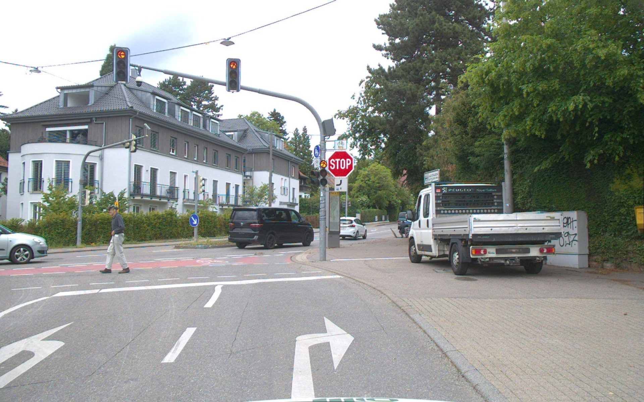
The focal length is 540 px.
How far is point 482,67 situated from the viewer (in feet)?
43.7

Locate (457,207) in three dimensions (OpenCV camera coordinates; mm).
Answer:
(3481, 256, 14524)

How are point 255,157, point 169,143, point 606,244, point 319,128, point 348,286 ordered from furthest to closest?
point 255,157 > point 169,143 > point 319,128 > point 606,244 > point 348,286

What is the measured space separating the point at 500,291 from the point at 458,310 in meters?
2.18

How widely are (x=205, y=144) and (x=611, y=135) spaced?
46.1 metres

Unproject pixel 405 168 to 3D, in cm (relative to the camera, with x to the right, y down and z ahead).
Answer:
(427, -153, 2979)

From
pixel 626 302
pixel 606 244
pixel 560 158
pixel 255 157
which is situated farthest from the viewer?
pixel 255 157

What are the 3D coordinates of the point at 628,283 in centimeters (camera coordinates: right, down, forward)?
(591, 161, 1062)

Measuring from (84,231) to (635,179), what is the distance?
30361 mm

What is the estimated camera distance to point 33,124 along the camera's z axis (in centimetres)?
4595

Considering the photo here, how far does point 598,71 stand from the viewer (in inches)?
455

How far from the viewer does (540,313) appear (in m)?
7.47

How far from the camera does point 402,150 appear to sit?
28.1 metres

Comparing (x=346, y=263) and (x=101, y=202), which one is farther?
(x=101, y=202)

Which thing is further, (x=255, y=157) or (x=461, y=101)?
(x=255, y=157)

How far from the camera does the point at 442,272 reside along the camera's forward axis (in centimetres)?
1294

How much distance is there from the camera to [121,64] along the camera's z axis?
1576 centimetres

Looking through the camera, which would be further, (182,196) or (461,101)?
(182,196)

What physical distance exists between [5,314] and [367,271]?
8107 millimetres

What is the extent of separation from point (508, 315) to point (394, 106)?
22317mm

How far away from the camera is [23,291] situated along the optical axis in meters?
10.5

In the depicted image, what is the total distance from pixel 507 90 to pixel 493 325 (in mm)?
8884

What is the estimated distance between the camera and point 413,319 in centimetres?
718
